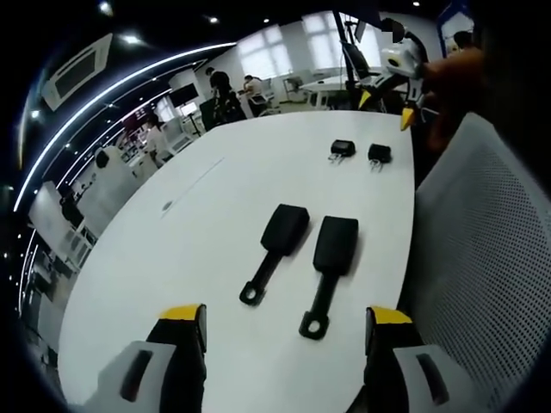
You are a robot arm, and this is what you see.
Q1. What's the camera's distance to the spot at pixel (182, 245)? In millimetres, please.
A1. 335 millimetres

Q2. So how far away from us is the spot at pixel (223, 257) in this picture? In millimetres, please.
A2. 288 millimetres

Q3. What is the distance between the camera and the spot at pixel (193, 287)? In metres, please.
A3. 0.260 metres

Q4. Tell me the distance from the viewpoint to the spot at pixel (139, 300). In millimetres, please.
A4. 263 millimetres

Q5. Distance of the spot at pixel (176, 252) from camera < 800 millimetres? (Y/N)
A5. Y

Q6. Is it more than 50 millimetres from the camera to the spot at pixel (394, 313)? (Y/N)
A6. Y

